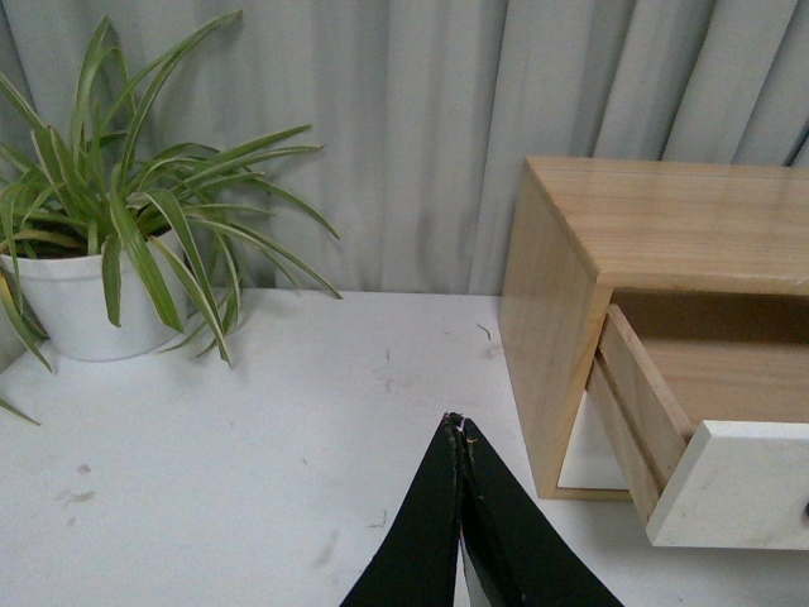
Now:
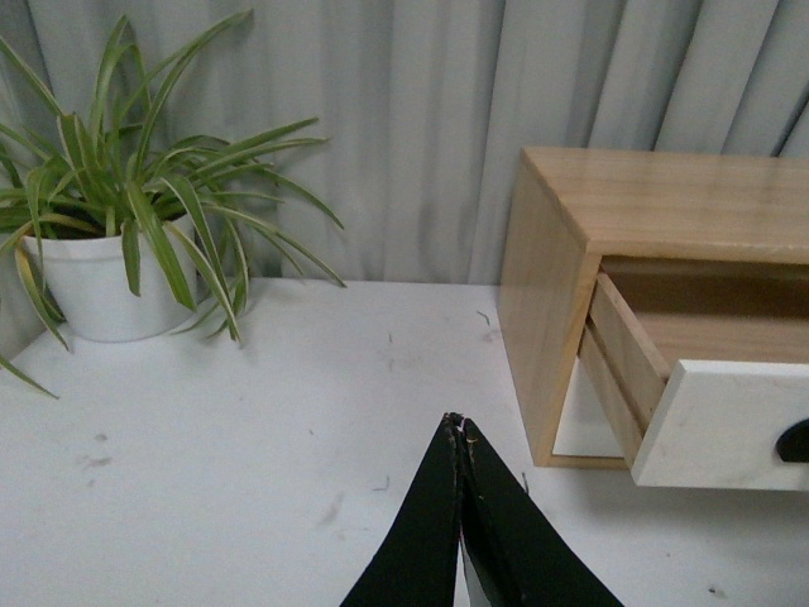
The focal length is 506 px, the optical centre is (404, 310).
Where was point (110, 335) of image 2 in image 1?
[95, 354]
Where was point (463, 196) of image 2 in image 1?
[463, 205]
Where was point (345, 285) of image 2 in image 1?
[341, 296]
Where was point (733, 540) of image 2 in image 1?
[749, 581]
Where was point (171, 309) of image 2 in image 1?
[158, 326]
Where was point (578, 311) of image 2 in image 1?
[587, 345]
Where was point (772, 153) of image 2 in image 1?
[785, 162]
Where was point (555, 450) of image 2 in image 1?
[560, 483]
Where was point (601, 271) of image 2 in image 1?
[611, 302]
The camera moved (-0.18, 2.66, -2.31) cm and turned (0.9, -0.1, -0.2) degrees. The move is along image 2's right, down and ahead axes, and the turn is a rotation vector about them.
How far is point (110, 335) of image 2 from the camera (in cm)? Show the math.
In image 1: (95, 354)
Lens distortion: small
Corrected for the turn = (95, 354) rotated by (-0.9, 0.1, 0.2) degrees = (96, 361)
Parallax in y = 361 - 335 = 26 px
Pixels from centre = 361 - 310 = 51 px
Depth = (focal length * move down - pixels from centre * move ahead) / parallax = (506 * 2.66 - 51 * (-2.31)) / 26 = (1345.96 - (-117.81)) / 26 = 1463.77 / 26 = 56.3 cm
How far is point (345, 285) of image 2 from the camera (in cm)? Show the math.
In image 1: (341, 296)
Lens distortion: small
Corrected for the turn = (341, 296) rotated by (-0.9, 0.1, 0.2) degrees = (342, 304)
Parallax in y = 304 - 285 = 19 px
Pixels from centre = 304 - 310 = -6 px
Depth = (focal length * move down - pixels from centre * move ahead) / parallax = (506 * 2.66 - (-6) * (-2.31)) / 19 = (1345.96 - 13.86) / 19 = 1332.1 / 19 = 70.1 cm
